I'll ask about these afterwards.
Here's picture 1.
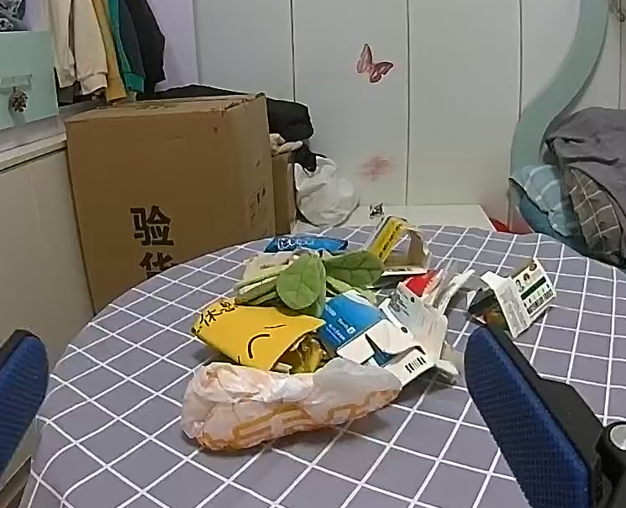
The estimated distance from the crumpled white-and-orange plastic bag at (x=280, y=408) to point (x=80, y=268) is 116.0 cm.
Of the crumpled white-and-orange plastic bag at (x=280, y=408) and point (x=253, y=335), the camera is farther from point (x=253, y=335).
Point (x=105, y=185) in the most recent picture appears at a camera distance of 118.5 cm.
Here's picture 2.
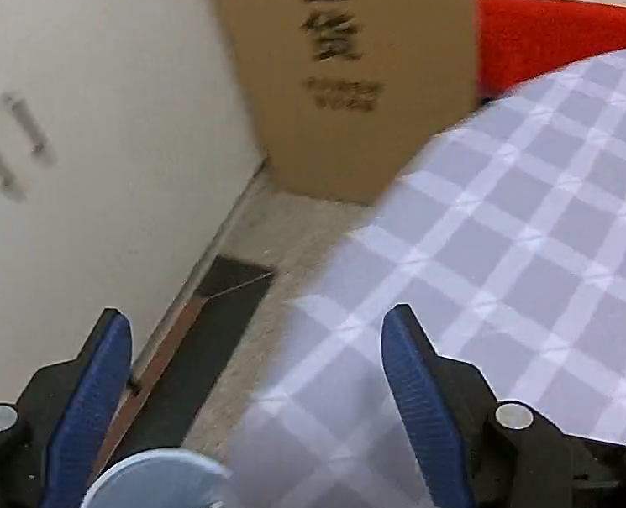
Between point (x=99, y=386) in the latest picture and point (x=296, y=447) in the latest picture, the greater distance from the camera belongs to point (x=296, y=447) in the latest picture.
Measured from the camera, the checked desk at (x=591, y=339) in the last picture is 17.0 cm away.
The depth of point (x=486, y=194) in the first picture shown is 180.2 cm.
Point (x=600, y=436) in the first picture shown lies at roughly 7.6 cm from the camera.
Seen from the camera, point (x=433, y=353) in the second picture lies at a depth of 10.4 cm.
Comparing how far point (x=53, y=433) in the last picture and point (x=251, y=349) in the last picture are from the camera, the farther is point (x=251, y=349) in the last picture.
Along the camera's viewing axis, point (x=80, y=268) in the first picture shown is 129.6 cm out.
